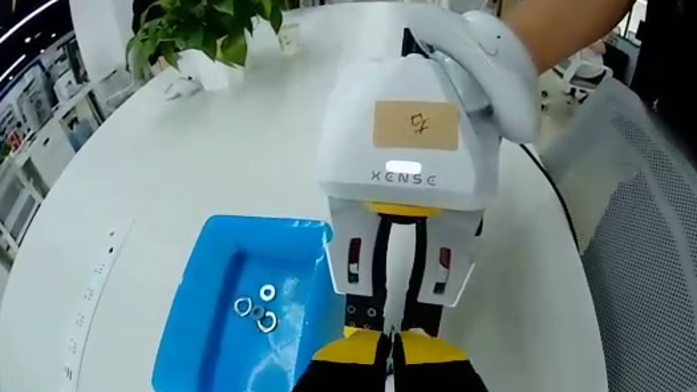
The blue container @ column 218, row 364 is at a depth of 18 cm.
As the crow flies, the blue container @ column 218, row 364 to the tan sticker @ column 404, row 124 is 24 cm.
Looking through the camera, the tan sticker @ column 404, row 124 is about 8 cm away.
